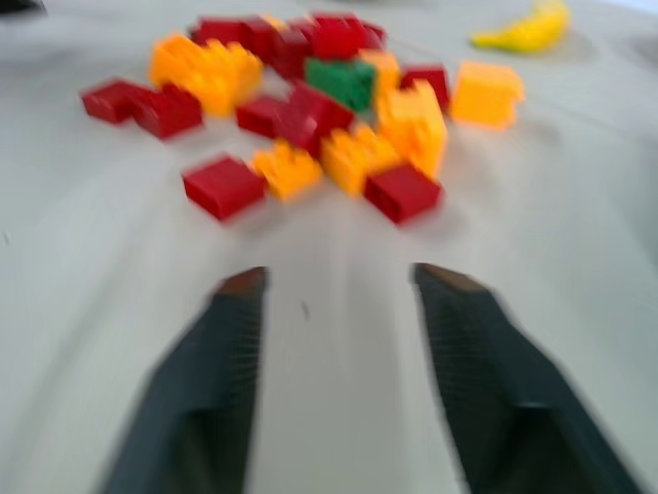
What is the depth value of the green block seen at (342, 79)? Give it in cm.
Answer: 26.3 centimetres.
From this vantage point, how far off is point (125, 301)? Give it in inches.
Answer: 6.7 inches.
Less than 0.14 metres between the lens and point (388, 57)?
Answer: No.
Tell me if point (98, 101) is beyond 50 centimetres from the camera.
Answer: No.
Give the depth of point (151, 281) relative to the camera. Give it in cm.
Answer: 17.9 centimetres.
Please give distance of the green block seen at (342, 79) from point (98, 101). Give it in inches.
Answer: 6.2 inches.
